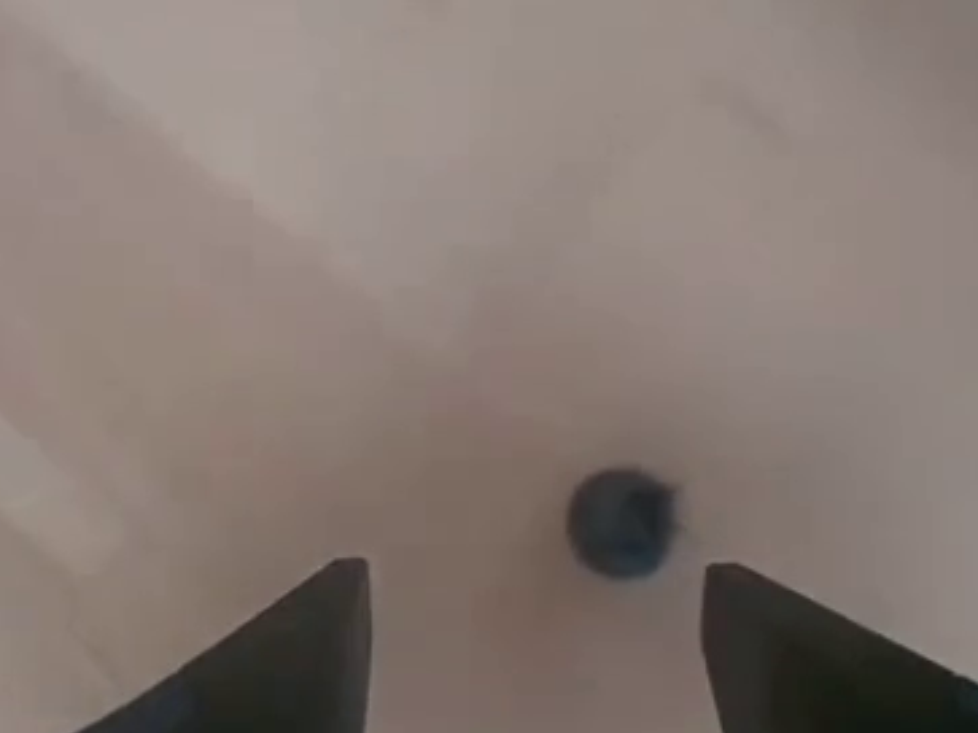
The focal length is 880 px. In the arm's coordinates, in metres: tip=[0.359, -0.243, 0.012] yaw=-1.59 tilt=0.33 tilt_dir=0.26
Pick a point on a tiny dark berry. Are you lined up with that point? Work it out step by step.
Tiny dark berry: pixel (623, 524)
Spot straight below the gripper: (549, 594)
Gap right in the image ≈ 0.011 m
Gap up in the image ≈ 0.009 m
Image right, in the arm's axes = (cos(yaw), sin(yaw)) = (cos(-1.59), sin(-1.59)) = (-0.019, -1.000)
Image up, in the arm's axes = (-sin(yaw), cos(yaw)) = (1.000, -0.019)
Move = gap right · image right + gap up · image up = 0.011 · (-0.019, -1.000) + 0.009 · (1.000, -0.019) = (0.009, -0.011) m
Goal = tip + move = (0.359, -0.243) + (0.009, -0.011) = (0.368, -0.254) m
Length of the move = √(0.009² + (-0.011)²) = 0.014 m
Lined up (within 0.02 m)? 0.014 < 0.02, so yes
